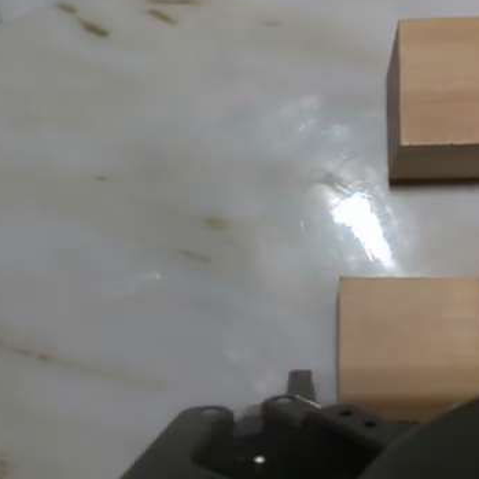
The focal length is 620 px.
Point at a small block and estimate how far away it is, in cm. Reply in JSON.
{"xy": [465, 100], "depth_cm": 22.3}
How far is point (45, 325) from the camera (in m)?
0.267
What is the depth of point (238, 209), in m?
0.271
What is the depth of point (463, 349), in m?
0.211
